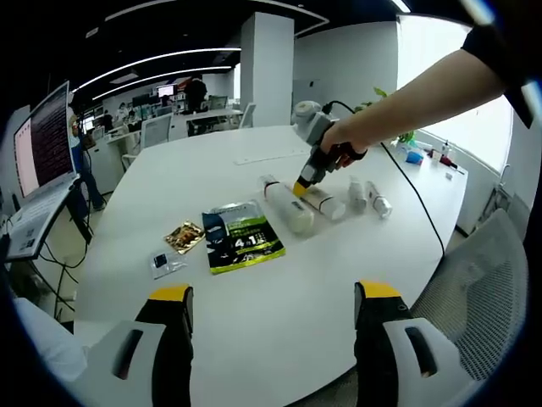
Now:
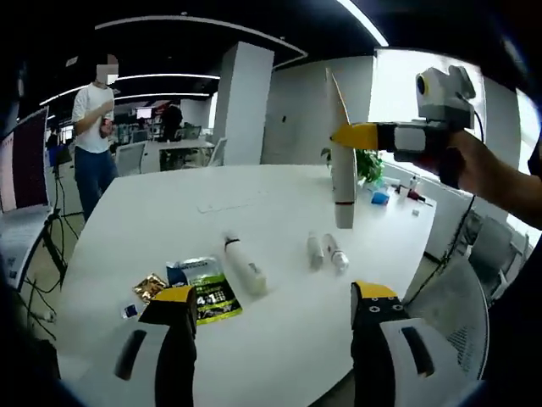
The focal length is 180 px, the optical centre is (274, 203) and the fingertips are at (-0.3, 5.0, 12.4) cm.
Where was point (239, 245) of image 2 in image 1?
[279, 187]
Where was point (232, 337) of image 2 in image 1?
[274, 281]
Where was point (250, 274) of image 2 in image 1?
[293, 214]
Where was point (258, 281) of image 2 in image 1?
[302, 221]
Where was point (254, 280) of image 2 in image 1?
[297, 219]
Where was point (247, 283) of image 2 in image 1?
[290, 223]
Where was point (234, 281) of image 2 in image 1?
[275, 222]
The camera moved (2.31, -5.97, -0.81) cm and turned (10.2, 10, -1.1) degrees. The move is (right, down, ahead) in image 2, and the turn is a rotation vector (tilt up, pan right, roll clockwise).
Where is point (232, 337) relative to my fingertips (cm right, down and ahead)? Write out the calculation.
Match in image 1: (274, 281)
Lens distortion: too large to triangulate
Depth by eye ≈ 21.2 cm
Right of the camera ≈ -6.5 cm
Down from the camera ≈ 20.5 cm
From the fingertips = (right, down, depth) - fingertips = (-6.5, 20.5, 21.2) - (-0.3, 5.0, 12.4) = (-6.2, 15.5, 8.8) cm
Would the fingertips close on that exact spot? no
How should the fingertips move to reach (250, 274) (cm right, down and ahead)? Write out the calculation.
Match in image 1: (293, 214)
Lens distortion: too large to triangulate
Depth by eye ≈ 30.3 cm
Right of the camera ≈ -4.4 cm
Down from the camera ≈ 12.7 cm
From the fingertips = (right, down, depth) - fingertips = (-4.4, 12.7, 30.3) - (-0.3, 5.0, 12.4) = (-4.1, 7.7, 17.9) cm
Would the fingertips close on that exact spot? no
